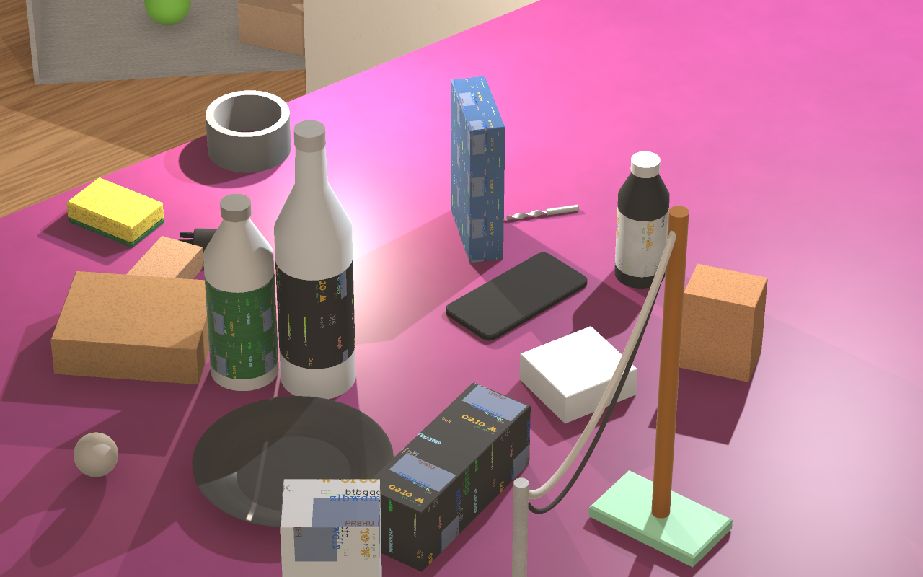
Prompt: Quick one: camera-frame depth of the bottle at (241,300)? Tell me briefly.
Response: The bottle at (241,300) sits 2.76 m from the camera.

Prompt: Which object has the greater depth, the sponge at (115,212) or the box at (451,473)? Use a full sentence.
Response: Of the sponge at (115,212) and the box at (451,473), the more distant from the viewpoint is the sponge.

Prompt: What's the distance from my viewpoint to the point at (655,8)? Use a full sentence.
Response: The point at (655,8) has a depth from the camera of 3.41 m.

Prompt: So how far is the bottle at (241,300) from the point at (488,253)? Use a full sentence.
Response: The vector from the bottle at (241,300) to the point at (488,253) has a length of 0.35 m.

